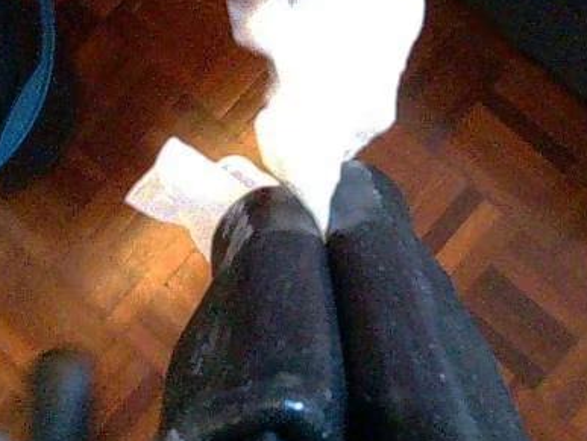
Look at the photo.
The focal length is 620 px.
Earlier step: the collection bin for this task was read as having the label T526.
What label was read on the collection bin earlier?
T526
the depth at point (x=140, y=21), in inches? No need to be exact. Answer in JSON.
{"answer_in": 27}
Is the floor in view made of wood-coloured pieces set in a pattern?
Yes, it is.
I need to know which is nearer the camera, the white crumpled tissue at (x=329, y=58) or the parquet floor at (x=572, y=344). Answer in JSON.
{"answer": "white crumpled tissue"}
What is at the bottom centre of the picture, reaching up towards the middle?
It is a pair of dark gripper fingers with worn, scuffed surfaces.
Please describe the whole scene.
Two dark, scuffed gripper fingers reach over a brown parquet floor, with a bright white crumpled piece at their tips. Another white, paper-like piece with faint marks lies to the left of the tips. A curved blue strip shows in the top left corner beside a dark area.
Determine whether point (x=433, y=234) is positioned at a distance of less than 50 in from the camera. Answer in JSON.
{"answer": true}
